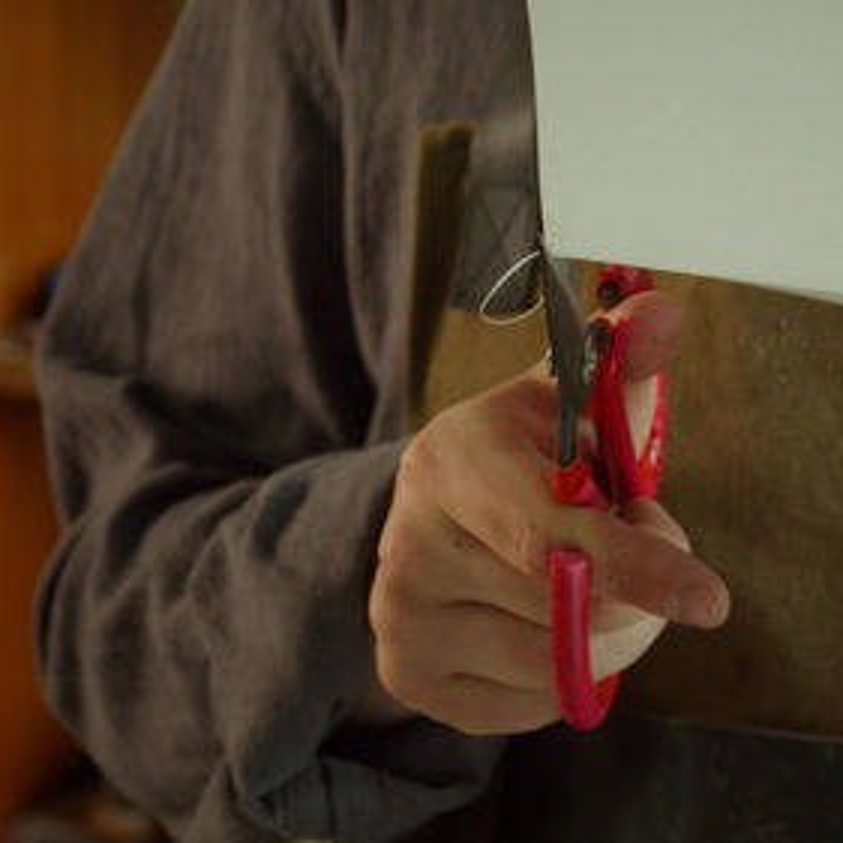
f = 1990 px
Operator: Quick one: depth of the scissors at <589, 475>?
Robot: 63.9 cm.
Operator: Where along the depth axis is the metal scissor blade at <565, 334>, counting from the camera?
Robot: 62.8 cm.
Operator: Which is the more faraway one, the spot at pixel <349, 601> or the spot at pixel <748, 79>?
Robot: The spot at pixel <349, 601>.
